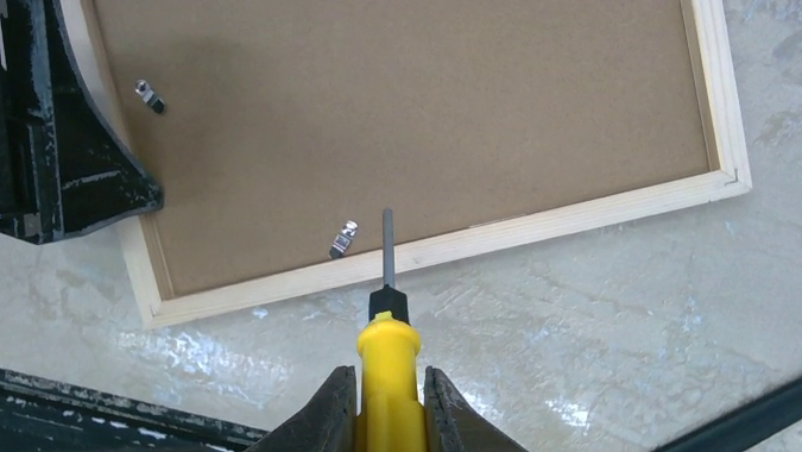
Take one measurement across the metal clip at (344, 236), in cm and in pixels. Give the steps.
Actual size ≈ 2.3 cm
Edge pixels: (334, 258), (353, 221)
Size in pixels = √((353 − 334)² + (258 − 221)²) = 42 px
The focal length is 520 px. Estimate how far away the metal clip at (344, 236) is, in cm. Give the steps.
Distance from the camera = focal length × actual size / size in pixels = 520 × 2.3 / 42 = 28.5 cm
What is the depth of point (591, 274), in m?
0.289
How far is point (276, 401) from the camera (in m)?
0.312
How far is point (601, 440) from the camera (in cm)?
30.0
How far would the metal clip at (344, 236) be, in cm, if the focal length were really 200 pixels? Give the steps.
Distance from the camera = focal length × actual size / size in pixels = 200 × 2.3 / 42 = 11.0 cm
